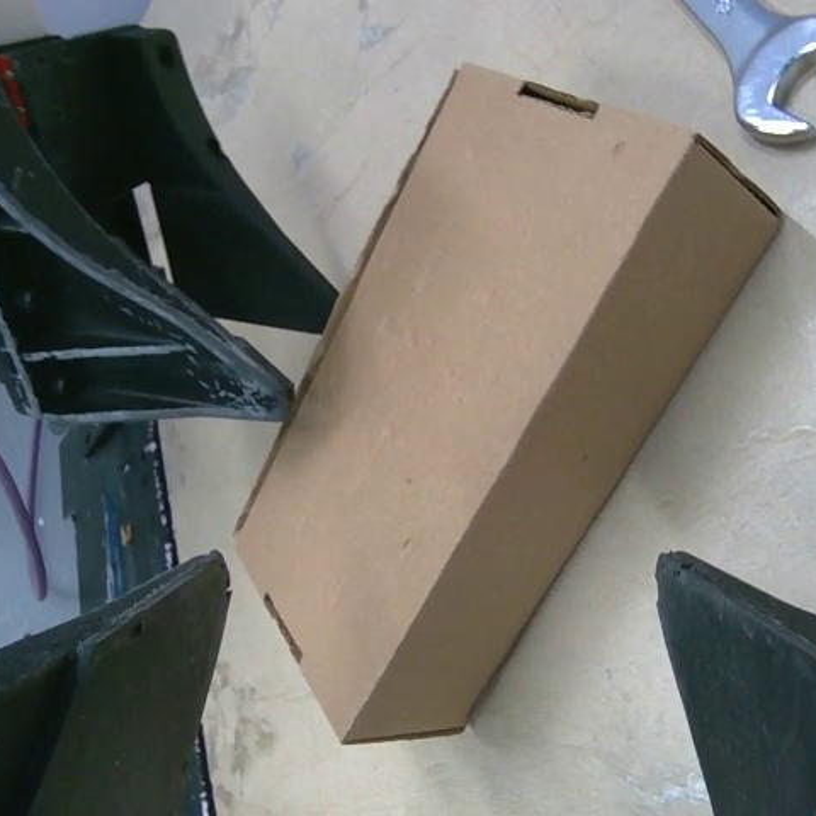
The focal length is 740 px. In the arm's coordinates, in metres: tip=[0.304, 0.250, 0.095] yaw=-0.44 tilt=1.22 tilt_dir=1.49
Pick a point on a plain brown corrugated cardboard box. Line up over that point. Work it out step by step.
Plain brown corrugated cardboard box: at (575, 230)
Where the gripper would land: (650, 567)
Offset right in the image ≈ 0.014 m, ignoring height (the point only appears left of the landing spot because of the viewpoint)
Offset up in the image ≈ 0.078 m
Image right, in the arm's axes = (cos(yaw), sin(yaw)) = (cos(-0.44), sin(-0.44)) = (0.905, -0.426)
Image up, in the arm's axes = (-sin(yaw), cos(yaw)) = (0.426, 0.905)
Move = offset right × image right + offset up × image up = 0.014 × (0.905, -0.426) + 0.078 × (0.426, 0.905) = (0.046, 0.065) m
Target = tip + move = (0.304, 0.250) + (0.046, 0.065) = (0.350, 0.315) m
Length of the move = √(0.046² + 0.065²) = 0.080 m
Lined up before the move (within 0.02 m)? 0.080 ≥ 0.02, so no
